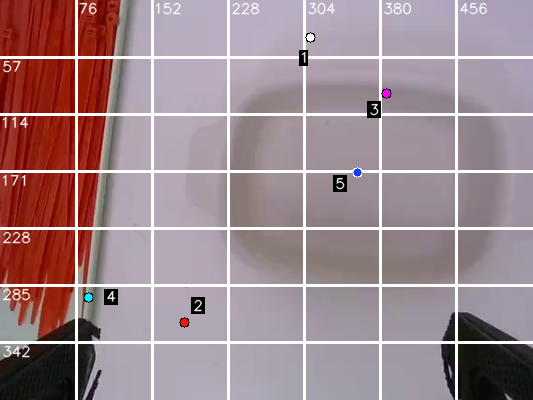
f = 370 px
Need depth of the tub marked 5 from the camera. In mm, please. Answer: 284 mm
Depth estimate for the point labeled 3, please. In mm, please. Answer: 264 mm
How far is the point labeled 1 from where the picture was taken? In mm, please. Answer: 292 mm
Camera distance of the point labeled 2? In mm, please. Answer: 303 mm
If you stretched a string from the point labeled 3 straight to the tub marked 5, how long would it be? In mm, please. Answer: 60 mm
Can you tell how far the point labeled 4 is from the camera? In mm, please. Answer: 308 mm
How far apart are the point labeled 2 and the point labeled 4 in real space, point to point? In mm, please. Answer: 84 mm
